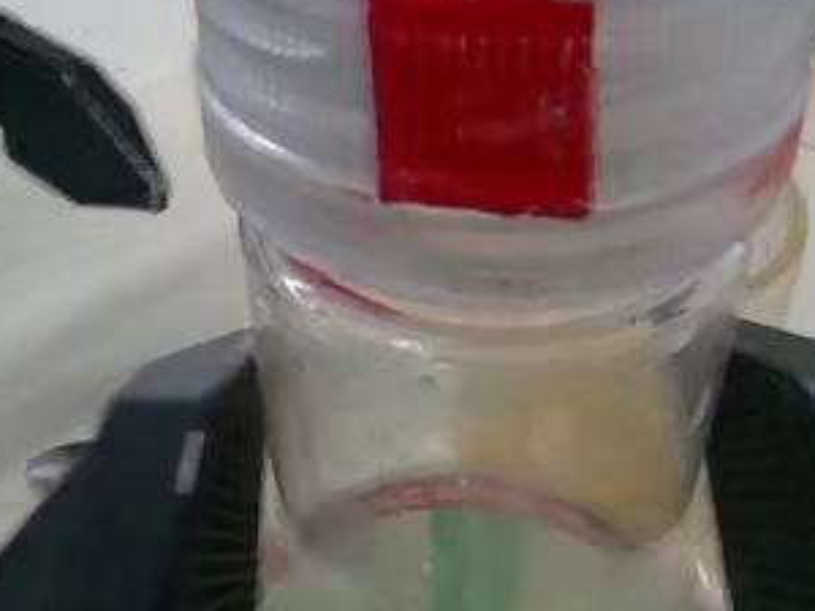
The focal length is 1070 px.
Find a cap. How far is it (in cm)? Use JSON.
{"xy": [509, 1], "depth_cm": 5.5}
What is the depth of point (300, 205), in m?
0.07
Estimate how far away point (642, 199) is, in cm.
6.1
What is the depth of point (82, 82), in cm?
19.3
